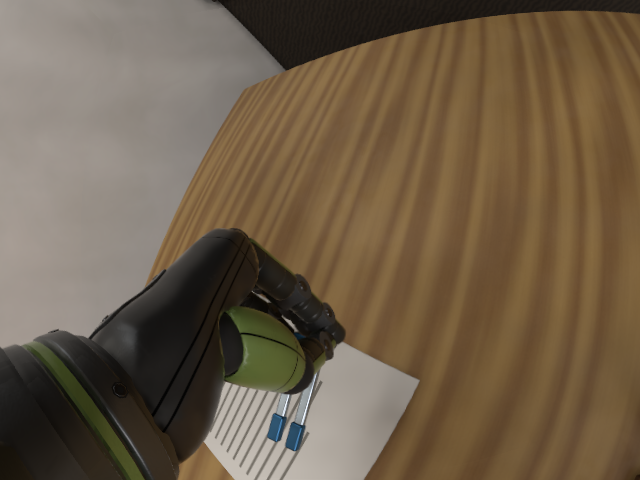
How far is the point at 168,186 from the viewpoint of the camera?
2.898 feet

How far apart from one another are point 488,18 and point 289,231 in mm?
478

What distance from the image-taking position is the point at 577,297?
0.583 ft

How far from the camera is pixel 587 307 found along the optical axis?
170 millimetres

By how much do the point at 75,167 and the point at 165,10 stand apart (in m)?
0.619

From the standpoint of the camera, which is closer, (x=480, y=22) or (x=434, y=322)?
(x=434, y=322)

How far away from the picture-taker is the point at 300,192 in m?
0.419

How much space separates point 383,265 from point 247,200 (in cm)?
27.9

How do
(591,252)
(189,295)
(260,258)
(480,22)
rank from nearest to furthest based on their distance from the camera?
(189,295) → (260,258) → (591,252) → (480,22)

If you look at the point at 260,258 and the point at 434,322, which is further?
the point at 434,322

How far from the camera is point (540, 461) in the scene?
0.462 feet

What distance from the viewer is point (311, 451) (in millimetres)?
247

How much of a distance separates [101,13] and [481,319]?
1.175m

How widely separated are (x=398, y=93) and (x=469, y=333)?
0.335 m

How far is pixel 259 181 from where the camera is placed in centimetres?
49.3

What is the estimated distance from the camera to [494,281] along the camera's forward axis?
22.7cm

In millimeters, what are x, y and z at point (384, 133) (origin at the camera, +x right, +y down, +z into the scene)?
(84, -139, 375)

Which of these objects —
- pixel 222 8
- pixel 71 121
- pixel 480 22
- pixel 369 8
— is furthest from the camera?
pixel 222 8

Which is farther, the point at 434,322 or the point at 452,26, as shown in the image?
the point at 452,26

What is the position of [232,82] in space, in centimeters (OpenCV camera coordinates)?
(-33.2, -59.7, 101.7)

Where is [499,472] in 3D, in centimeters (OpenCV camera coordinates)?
(13.7, 17.7, 15.5)

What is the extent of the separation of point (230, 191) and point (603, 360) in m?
0.572

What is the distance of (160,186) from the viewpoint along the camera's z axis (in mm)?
861
